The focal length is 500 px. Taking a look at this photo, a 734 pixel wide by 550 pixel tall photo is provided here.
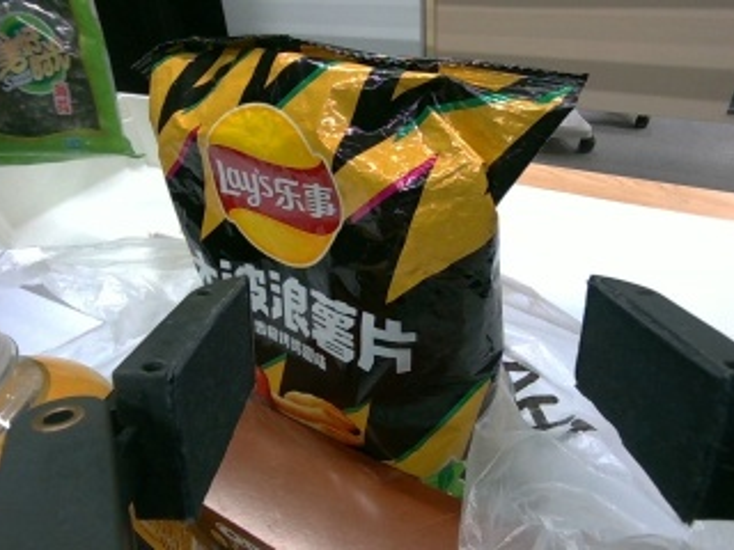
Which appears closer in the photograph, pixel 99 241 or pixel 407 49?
pixel 99 241

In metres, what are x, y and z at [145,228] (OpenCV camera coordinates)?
(-0.202, -0.043, 0.457)

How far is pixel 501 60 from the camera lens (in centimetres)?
142.0

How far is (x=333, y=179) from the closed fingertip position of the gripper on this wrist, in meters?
0.051

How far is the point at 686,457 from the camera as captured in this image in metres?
0.072

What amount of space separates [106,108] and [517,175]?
0.321 meters

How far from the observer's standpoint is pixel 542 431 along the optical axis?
22.8 centimetres

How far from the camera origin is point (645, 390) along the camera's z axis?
3.18 inches

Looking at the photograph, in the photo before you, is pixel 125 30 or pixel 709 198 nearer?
pixel 709 198

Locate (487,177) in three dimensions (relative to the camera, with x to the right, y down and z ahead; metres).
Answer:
(0.030, -0.025, 0.126)

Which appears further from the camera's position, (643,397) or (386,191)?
(386,191)

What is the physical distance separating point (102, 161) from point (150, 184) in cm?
6.4

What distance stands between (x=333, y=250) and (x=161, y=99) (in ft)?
0.297

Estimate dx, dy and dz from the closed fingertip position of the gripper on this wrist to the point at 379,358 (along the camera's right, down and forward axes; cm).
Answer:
(-0.7, 2.1, 5.2)

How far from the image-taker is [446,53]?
1.481m

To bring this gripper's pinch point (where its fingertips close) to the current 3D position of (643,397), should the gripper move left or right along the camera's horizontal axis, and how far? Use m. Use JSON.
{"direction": "right", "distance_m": 0.035}

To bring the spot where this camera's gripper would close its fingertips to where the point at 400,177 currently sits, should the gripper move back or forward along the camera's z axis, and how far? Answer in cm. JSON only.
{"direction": "forward", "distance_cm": 2.0}

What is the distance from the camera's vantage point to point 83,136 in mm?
354

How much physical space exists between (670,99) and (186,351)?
4.994 ft

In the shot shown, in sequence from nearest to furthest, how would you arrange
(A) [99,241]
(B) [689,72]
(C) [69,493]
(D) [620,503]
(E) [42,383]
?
(C) [69,493] → (E) [42,383] → (D) [620,503] → (A) [99,241] → (B) [689,72]

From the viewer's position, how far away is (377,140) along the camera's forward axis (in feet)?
0.442

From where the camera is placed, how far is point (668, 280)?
347 millimetres

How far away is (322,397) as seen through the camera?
0.631ft

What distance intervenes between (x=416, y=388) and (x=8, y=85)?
1.186ft

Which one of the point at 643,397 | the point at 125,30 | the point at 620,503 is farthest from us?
the point at 125,30

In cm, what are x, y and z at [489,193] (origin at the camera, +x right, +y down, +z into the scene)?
(3.1, -2.1, 12.6)

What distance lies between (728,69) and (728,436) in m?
1.466
